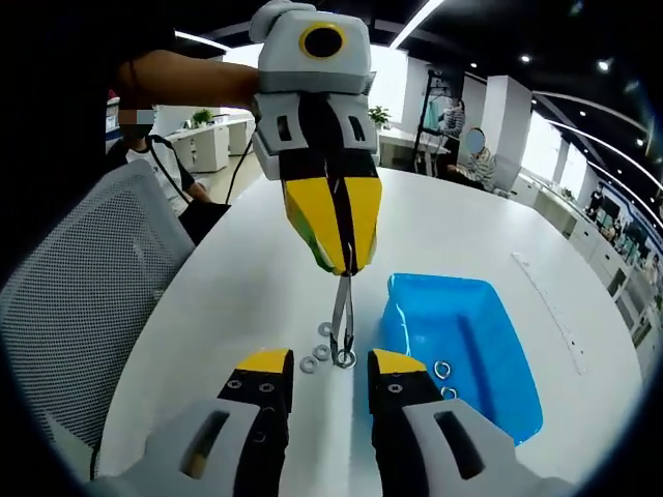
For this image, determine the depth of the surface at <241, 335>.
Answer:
181 millimetres.
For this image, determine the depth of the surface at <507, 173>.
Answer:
1705 millimetres.
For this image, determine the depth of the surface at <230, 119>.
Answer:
3372 millimetres.
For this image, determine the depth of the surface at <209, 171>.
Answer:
2879 millimetres.
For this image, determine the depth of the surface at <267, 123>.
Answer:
110 millimetres.
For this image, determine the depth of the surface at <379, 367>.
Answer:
86 millimetres.
